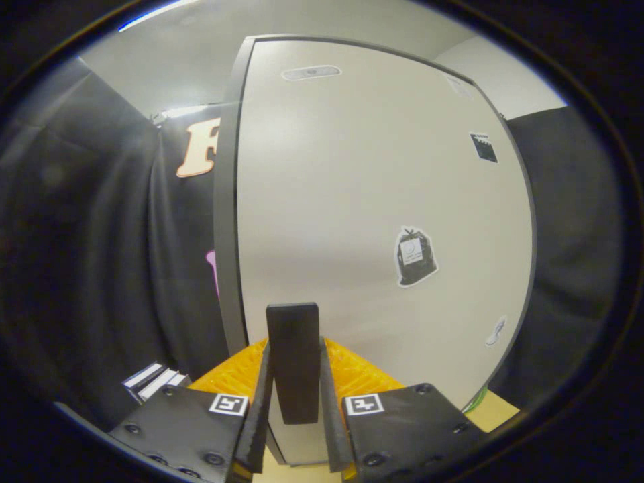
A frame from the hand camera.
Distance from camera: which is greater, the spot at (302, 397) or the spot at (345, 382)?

The spot at (302, 397).

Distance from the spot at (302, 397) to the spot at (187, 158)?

82.5 centimetres.

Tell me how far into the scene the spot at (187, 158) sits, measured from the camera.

62.0 centimetres.

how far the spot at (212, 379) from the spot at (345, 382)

6.4 centimetres.

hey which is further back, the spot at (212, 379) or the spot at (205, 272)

The spot at (205, 272).

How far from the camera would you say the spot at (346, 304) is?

15.3 centimetres.

